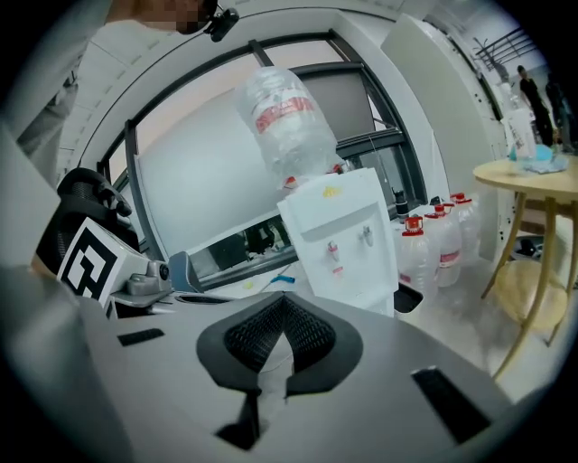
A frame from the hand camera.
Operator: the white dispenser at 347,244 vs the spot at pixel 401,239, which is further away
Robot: spot at pixel 401,239
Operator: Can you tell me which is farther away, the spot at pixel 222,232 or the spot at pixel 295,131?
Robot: spot at pixel 222,232
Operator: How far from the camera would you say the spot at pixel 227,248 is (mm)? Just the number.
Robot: 1152
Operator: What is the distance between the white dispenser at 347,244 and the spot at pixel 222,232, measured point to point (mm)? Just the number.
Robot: 1010
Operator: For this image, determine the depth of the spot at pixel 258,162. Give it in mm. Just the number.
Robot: 988
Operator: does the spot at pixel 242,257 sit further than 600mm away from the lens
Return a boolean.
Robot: true
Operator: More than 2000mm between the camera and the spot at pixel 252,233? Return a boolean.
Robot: false
